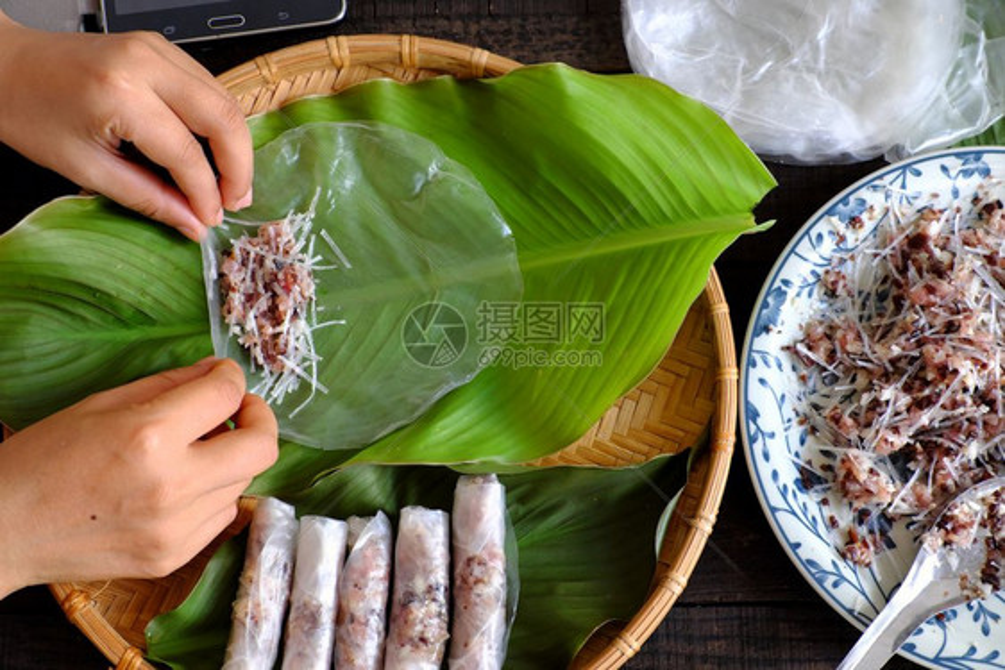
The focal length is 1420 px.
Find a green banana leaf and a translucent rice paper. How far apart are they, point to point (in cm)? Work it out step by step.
Green banana leaf: at (573, 233), depth: about 70.9 cm
Translucent rice paper: at (374, 274), depth: about 71.0 cm
Gap across the image: about 10.1 cm
Depth gap = 71.0 - 70.9 = 0.1 cm
Distance = sqrt(gap across the image^2 + depth gap^2) = sqrt(10.1^2 + 0.1^2) = 10.1 cm
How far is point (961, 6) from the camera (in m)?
0.747
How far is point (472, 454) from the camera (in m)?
0.692
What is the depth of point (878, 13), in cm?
75.1
